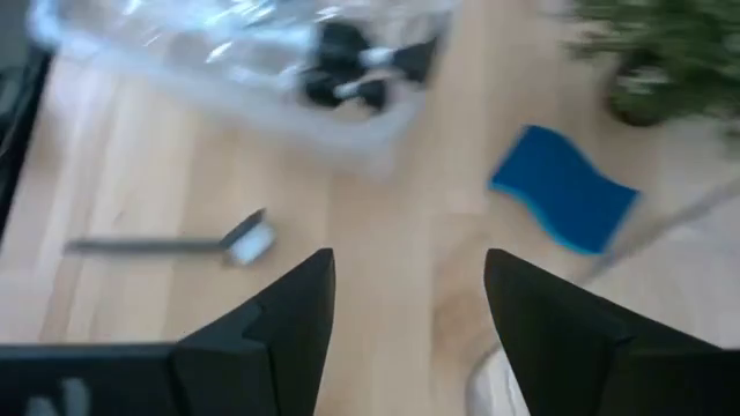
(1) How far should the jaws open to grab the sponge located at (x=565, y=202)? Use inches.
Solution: I'd say 2.8 inches.
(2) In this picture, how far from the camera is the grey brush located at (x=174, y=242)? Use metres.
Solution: Approximately 0.345 metres.
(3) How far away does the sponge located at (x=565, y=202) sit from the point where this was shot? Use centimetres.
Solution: It's roughly 31.2 centimetres from the lens.
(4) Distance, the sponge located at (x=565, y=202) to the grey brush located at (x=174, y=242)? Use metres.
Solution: My estimate is 0.349 metres.
